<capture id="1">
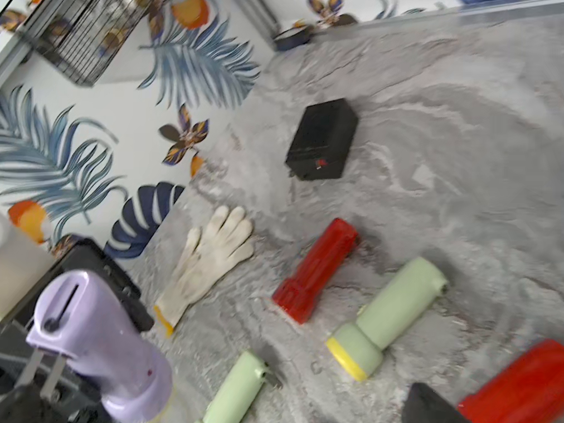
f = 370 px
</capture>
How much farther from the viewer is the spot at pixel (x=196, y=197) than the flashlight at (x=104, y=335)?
57.7 cm
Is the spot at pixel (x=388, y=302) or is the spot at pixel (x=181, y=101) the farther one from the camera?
The spot at pixel (x=181, y=101)
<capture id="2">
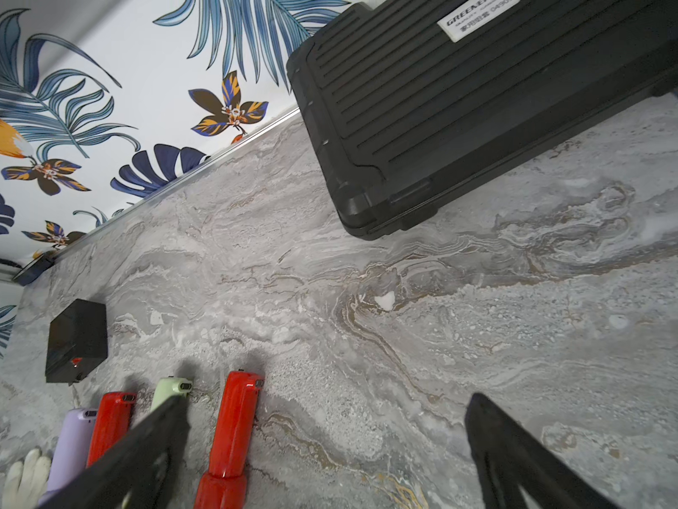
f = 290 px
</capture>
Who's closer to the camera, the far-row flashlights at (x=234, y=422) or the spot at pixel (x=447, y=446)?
The spot at pixel (x=447, y=446)
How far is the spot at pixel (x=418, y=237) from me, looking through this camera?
30.7 cm
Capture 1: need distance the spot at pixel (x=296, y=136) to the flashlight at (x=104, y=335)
43.3 cm
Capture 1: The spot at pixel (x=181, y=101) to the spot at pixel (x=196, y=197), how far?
20.9 cm
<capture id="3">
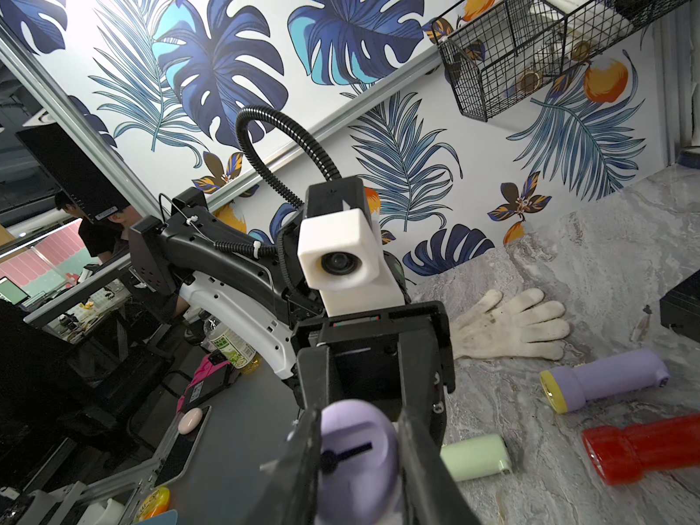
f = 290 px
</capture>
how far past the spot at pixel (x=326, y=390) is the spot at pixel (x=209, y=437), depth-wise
51.4 cm
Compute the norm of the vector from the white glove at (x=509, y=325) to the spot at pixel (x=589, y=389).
14.4 cm
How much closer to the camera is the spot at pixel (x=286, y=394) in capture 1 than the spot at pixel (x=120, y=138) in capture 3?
21.7 cm
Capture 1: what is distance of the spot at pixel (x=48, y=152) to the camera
65.5 cm
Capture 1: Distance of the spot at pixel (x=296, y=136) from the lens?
56.0 cm
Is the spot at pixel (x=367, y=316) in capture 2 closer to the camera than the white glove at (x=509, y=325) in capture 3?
Yes
